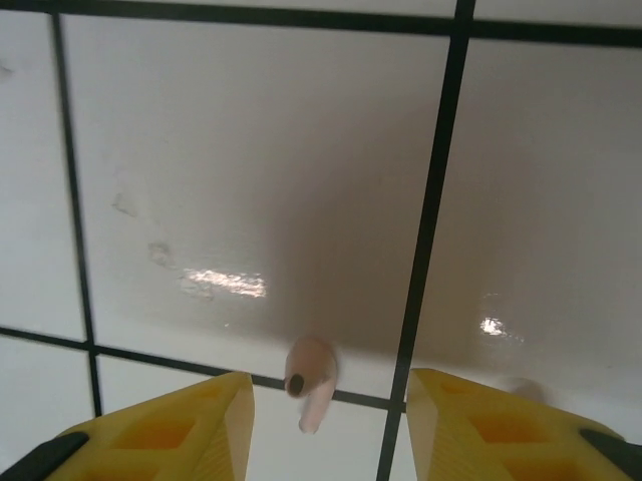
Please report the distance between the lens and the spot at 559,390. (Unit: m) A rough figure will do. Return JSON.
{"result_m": 0.11}

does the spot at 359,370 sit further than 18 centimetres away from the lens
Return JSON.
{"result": false}

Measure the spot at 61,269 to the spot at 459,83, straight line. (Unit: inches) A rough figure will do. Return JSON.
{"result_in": 5}

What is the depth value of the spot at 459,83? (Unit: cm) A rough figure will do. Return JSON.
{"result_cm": 9}

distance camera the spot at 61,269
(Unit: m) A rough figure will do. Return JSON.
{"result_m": 0.12}

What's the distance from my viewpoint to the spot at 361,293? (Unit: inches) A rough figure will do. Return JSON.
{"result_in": 4}

